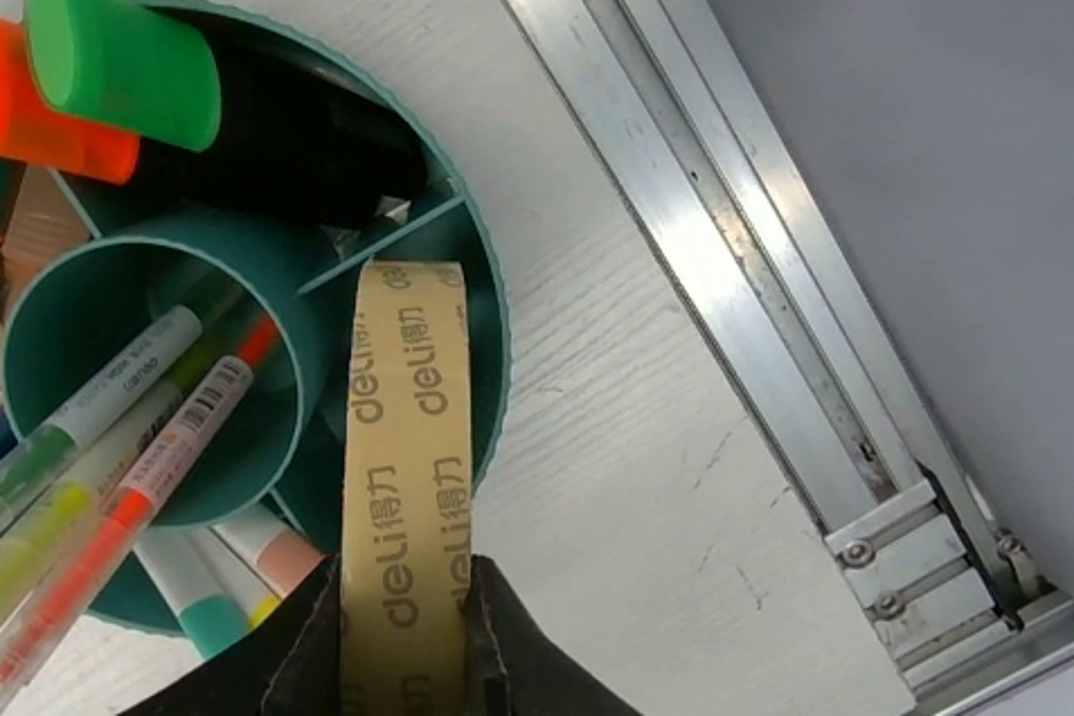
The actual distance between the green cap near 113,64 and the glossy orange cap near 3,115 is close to 2.4 cm.
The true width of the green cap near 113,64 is 2.4 cm.
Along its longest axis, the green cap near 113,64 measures 3.7 cm.
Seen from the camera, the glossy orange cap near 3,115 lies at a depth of 16.5 cm.
